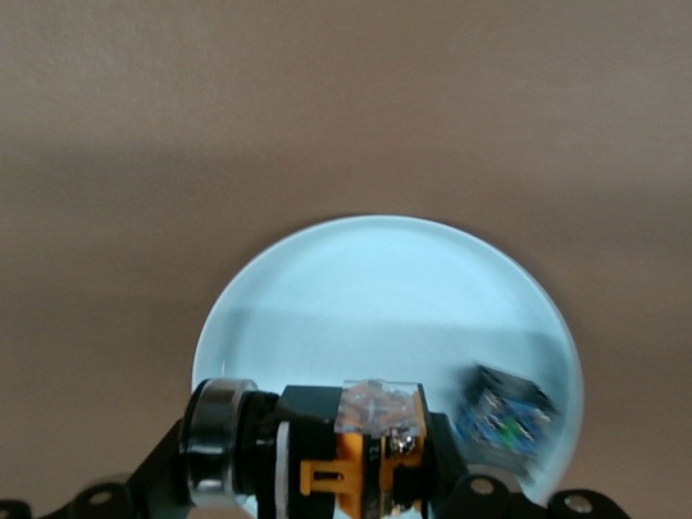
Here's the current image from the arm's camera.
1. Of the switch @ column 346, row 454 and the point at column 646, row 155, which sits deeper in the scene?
point at column 646, row 155
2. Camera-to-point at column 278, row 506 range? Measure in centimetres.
12.5
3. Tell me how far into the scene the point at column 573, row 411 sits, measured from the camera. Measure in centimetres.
23.6
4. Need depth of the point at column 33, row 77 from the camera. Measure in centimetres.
22.8
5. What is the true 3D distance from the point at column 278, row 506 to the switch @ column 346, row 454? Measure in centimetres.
2.1
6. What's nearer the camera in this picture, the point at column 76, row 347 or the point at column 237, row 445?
point at column 237, row 445
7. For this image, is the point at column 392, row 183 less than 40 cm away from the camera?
yes
